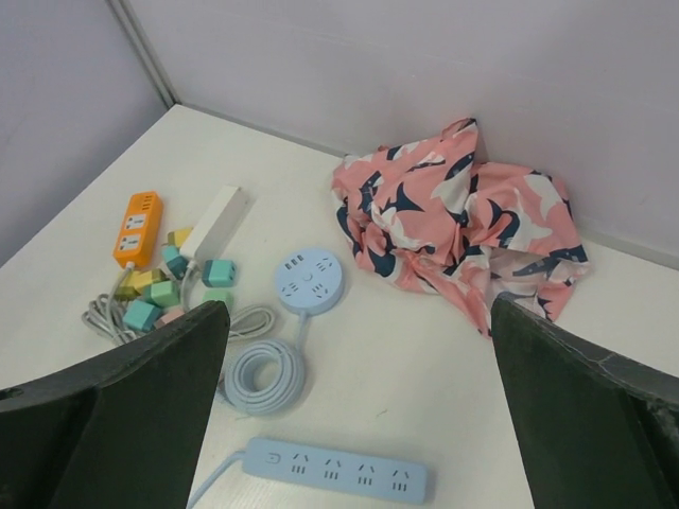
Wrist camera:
Give me the depth of the spot at (631, 202).
[A] 655mm
[B] 252mm
[C] 406mm
[D] 156mm
Answer: A
depth of the spot at (388, 303)
[A] 705mm
[B] 456mm
[C] 1682mm
[D] 1089mm
Answer: A
What is the depth separation between the spot at (392, 105) and the spot at (174, 182), the farther of the two?
[A] 339mm
[B] 164mm
Answer: B
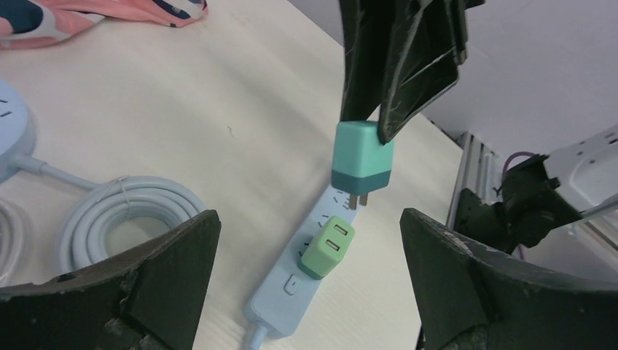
Give me the depth of the spot at (595, 177).
[A] 602mm
[B] 341mm
[C] 193mm
[D] 1061mm
Answer: B
depth of the spot at (39, 40)
[A] 165mm
[B] 548mm
[C] 300mm
Answer: C
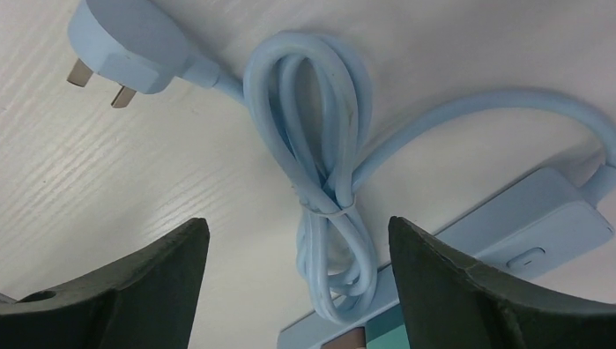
Give me the depth of the spot at (575, 166).
[A] 408mm
[B] 192mm
Answer: B
depth of the spot at (482, 189)
[A] 202mm
[B] 682mm
[C] 110mm
[D] 371mm
Answer: A
